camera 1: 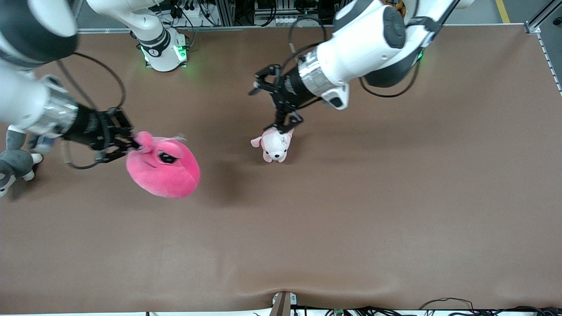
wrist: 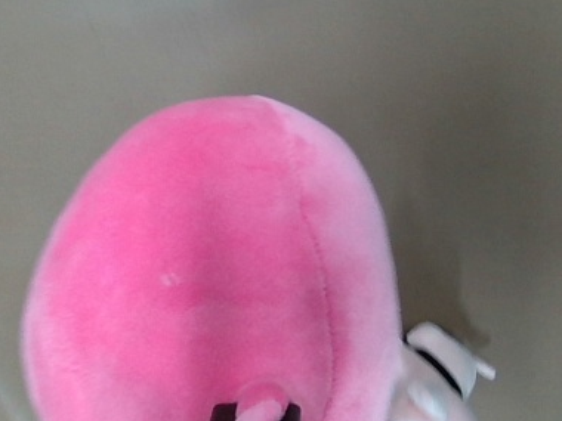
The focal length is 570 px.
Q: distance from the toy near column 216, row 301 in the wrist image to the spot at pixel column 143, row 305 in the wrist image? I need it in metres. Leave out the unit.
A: 0.022
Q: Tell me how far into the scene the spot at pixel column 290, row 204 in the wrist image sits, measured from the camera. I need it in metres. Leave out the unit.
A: 0.171
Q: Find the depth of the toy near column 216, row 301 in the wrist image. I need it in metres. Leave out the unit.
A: 0.167
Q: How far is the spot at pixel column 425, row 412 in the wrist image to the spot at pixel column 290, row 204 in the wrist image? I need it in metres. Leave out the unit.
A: 0.407
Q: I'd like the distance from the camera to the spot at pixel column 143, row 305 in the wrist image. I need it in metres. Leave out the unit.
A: 0.168
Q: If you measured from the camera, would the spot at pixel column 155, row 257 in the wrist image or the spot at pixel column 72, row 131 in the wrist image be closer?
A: spot at pixel column 155, row 257 in the wrist image
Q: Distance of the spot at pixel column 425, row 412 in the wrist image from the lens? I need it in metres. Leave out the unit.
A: 0.509
